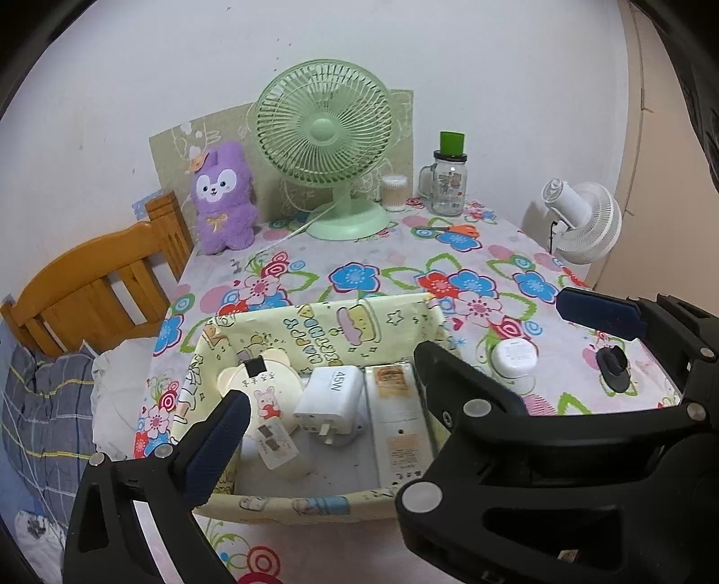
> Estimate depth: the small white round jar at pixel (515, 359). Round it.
26 centimetres
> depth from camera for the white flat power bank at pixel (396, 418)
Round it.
22 centimetres
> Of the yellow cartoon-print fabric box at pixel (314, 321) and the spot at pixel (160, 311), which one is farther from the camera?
The spot at pixel (160, 311)
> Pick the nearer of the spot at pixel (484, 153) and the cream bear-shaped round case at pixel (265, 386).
The cream bear-shaped round case at pixel (265, 386)
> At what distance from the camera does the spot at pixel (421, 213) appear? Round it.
58 centimetres
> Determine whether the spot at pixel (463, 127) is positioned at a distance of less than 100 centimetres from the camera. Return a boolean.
True
